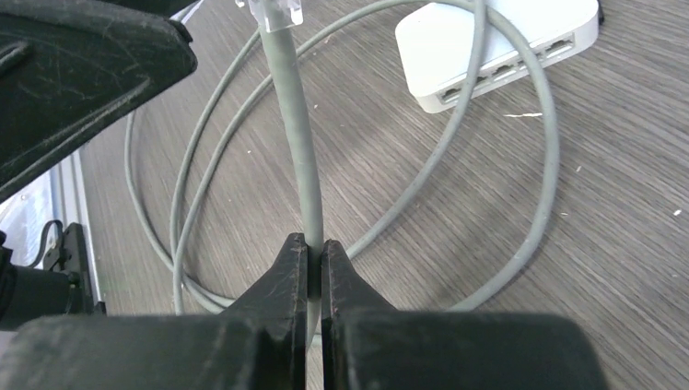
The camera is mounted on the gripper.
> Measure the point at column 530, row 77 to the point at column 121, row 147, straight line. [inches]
That's roughly 17.9in.
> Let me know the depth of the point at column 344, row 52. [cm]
The point at column 344, row 52 sits about 32.5cm away.
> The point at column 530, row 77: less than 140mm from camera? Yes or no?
no
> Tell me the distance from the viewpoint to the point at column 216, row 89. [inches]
Roughly 15.8in.
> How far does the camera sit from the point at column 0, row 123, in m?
The point at column 0, row 123 sits about 0.095m away.
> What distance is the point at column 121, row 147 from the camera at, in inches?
I'd say 18.8in.
